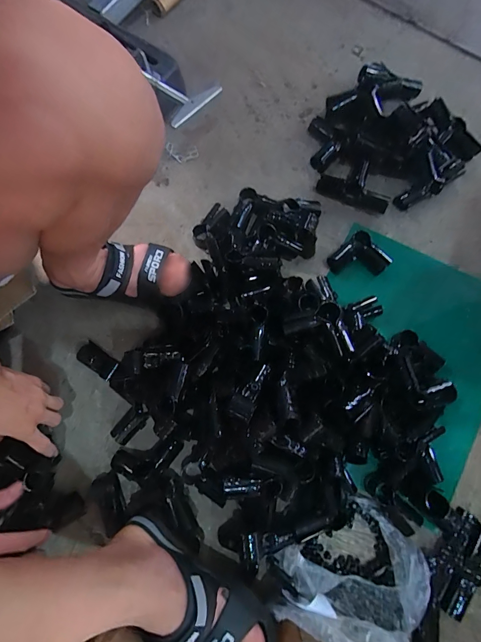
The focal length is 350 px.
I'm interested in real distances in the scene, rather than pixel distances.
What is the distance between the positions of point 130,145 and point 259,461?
0.384 m

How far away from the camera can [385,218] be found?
0.635m

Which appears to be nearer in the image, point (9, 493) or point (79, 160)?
point (79, 160)

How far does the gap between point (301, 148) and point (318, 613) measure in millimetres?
737

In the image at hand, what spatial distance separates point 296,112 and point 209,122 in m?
0.175

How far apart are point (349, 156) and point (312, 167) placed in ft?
0.227

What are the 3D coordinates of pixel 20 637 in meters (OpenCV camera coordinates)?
(-0.183, 0.263, 0.290)

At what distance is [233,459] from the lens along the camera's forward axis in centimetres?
46.5

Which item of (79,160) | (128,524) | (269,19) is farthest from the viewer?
(269,19)

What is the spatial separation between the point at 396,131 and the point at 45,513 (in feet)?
2.826

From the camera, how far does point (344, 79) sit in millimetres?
747

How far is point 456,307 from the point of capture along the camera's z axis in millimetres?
609

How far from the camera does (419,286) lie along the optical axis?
2.034ft

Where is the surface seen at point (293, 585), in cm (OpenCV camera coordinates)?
(6.9, 34.8, 45.8)

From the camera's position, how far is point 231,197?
64.8 centimetres

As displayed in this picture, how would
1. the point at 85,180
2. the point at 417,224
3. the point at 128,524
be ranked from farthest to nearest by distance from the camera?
the point at 417,224, the point at 128,524, the point at 85,180

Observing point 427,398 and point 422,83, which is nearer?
point 427,398

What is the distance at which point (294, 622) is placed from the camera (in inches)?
16.79

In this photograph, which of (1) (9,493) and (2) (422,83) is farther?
(2) (422,83)

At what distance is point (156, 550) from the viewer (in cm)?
45.1

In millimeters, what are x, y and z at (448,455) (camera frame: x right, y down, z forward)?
(325, 209, 545)

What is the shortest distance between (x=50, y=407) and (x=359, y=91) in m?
0.736

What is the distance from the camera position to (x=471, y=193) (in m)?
0.646
